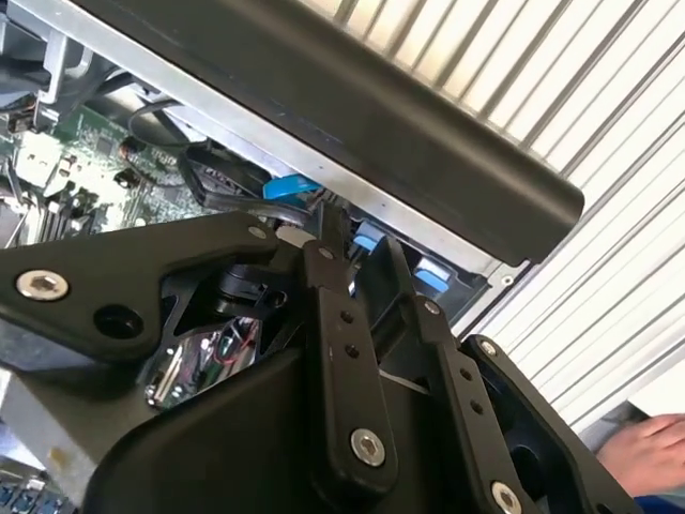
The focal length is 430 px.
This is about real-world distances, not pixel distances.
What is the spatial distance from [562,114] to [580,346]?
22.1 cm

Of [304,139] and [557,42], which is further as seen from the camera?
[557,42]

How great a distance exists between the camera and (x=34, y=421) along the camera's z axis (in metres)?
0.06

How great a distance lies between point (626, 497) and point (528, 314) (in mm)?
322

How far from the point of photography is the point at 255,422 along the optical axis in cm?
6.8

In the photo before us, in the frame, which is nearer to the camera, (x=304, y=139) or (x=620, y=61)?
(x=304, y=139)

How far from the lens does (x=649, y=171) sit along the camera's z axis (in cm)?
30.8

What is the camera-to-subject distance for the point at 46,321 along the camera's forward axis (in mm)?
62

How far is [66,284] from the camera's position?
6.9cm

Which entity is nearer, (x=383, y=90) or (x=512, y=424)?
(x=512, y=424)

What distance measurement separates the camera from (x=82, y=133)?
0.32 metres

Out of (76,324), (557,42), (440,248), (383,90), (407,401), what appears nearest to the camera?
(76,324)

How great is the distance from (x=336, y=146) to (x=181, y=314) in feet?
0.29

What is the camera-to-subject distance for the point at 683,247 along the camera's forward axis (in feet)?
1.10

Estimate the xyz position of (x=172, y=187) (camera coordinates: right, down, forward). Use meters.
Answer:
(-0.133, -0.053, 0.334)

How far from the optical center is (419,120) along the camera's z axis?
150mm

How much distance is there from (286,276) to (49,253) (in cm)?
5.3

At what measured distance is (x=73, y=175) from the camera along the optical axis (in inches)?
13.32

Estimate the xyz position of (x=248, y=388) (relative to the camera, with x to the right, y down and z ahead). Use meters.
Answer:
(-0.016, 0.023, 0.073)

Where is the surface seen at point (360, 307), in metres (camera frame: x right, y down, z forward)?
(0.004, 0.012, 0.099)

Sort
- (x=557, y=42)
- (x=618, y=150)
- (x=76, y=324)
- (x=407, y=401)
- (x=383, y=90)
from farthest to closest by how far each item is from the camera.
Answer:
(x=618, y=150)
(x=557, y=42)
(x=383, y=90)
(x=407, y=401)
(x=76, y=324)

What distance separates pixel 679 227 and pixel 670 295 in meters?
0.07
